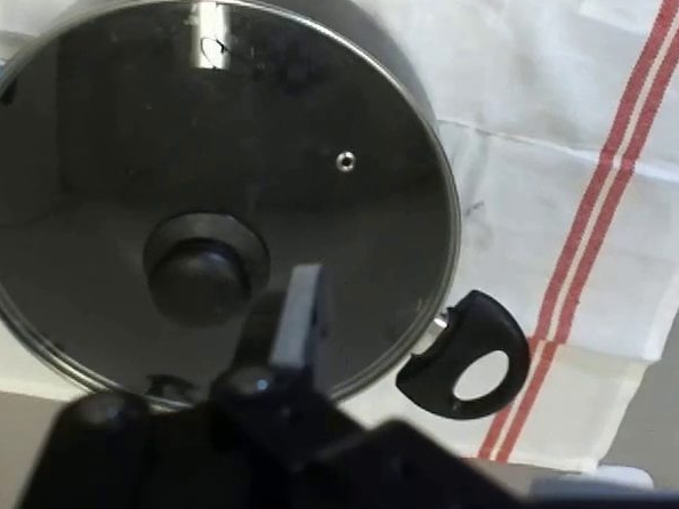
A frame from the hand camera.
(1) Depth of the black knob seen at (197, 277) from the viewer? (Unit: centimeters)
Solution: About 37.2cm.
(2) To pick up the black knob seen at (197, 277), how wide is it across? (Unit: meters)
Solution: About 0.044m.
